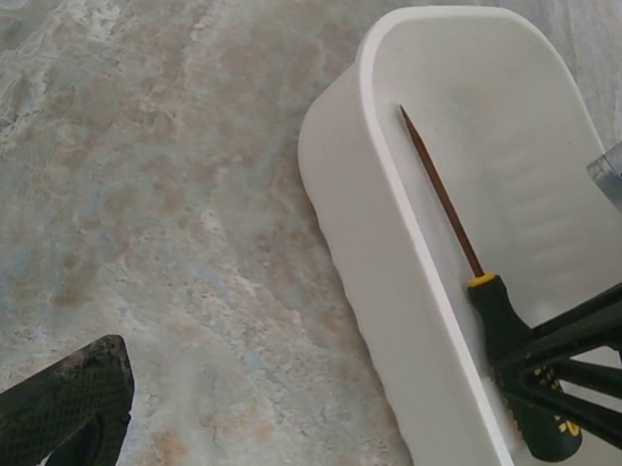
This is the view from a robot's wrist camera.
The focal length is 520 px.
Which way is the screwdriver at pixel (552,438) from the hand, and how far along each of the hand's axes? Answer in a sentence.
Shift 0.08 meters to the right, 0.15 meters down and 0.09 meters forward.
